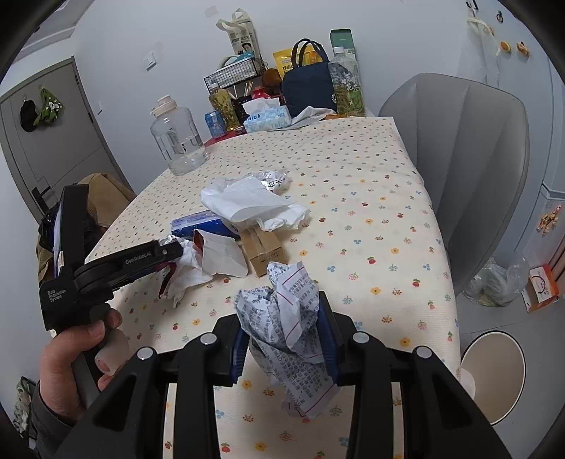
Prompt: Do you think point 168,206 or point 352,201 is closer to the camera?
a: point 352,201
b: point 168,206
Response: a: point 352,201

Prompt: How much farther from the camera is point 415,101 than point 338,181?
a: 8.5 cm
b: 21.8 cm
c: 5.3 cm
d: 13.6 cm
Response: d: 13.6 cm

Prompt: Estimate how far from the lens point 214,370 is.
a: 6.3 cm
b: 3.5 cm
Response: a: 6.3 cm

